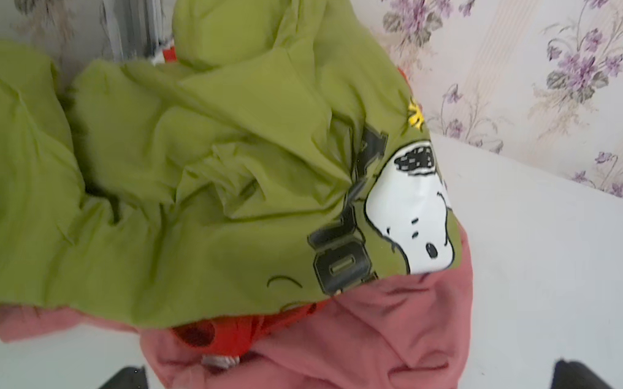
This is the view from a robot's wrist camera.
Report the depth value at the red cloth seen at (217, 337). 11.1 in
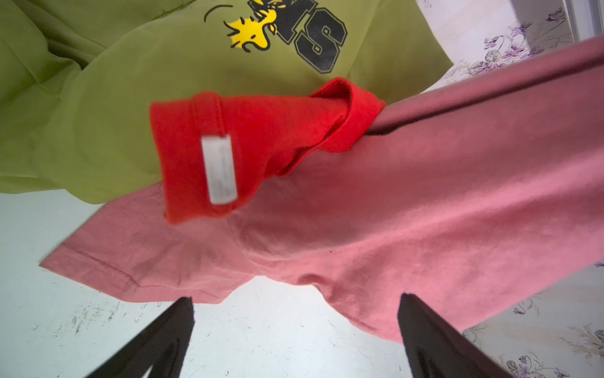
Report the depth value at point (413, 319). 3.3 in
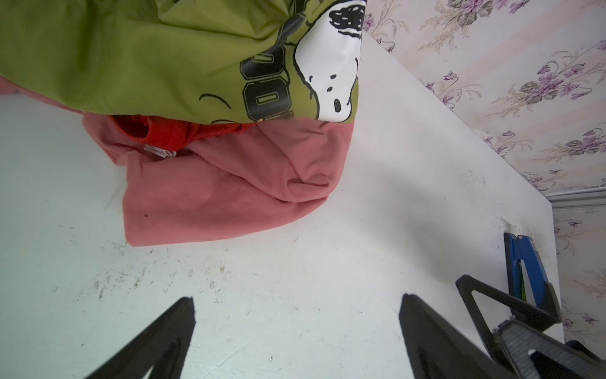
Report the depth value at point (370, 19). 14.5 in
